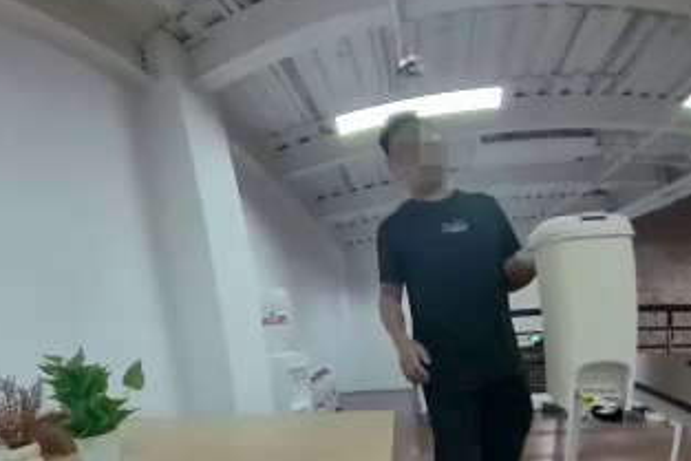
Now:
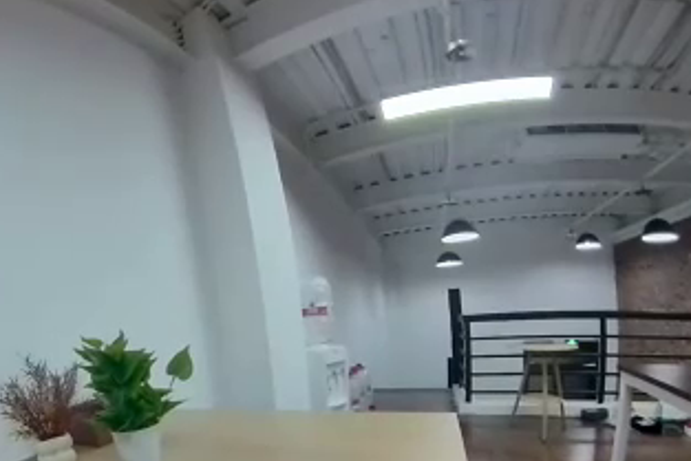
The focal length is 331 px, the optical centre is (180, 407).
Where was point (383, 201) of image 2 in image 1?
[345, 211]
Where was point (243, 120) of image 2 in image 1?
[203, 139]
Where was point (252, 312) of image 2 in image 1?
[212, 323]
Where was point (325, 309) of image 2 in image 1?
[285, 318]
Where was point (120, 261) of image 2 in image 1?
[83, 279]
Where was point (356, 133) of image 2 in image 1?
[315, 147]
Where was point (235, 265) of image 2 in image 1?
[194, 279]
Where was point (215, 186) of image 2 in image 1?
[174, 204]
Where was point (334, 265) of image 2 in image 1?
[296, 275]
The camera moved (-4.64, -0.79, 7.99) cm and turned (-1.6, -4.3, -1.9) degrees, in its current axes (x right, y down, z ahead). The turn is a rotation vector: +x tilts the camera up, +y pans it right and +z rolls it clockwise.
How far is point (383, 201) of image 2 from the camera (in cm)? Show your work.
Same point in image 1: (345, 211)
Lens distortion: too large to triangulate
Estimated depth ≈ 394.2 cm
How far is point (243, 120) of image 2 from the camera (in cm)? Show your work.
Same point in image 1: (203, 139)
Lens distortion: too large to triangulate
Estimated depth ≈ 143.5 cm
